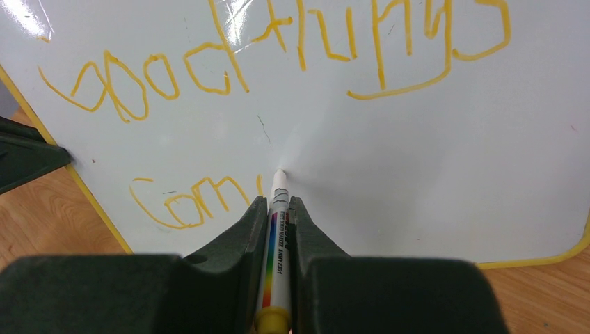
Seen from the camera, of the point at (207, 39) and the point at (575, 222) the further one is the point at (575, 222).
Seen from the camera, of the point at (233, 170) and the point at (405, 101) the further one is the point at (233, 170).
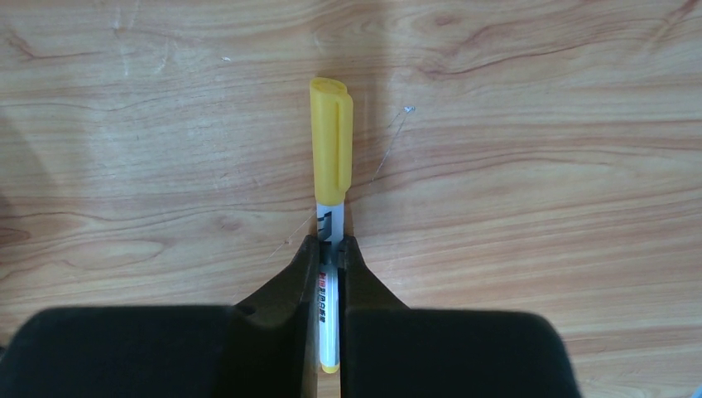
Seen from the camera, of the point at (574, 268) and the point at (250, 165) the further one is the point at (574, 268).
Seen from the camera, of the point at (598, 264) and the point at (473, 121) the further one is the point at (598, 264).
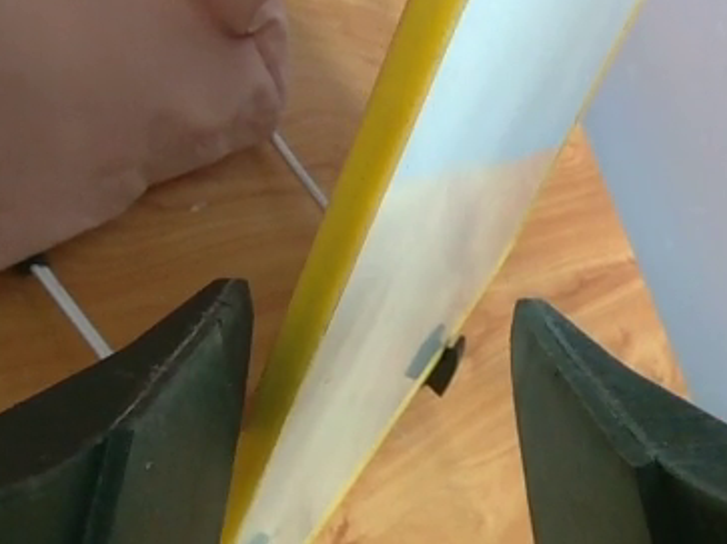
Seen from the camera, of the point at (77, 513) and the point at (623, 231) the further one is the point at (623, 231).
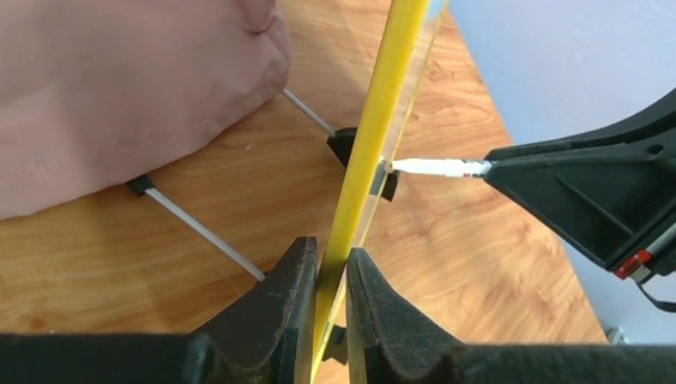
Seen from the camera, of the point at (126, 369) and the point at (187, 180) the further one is the point at (187, 180).
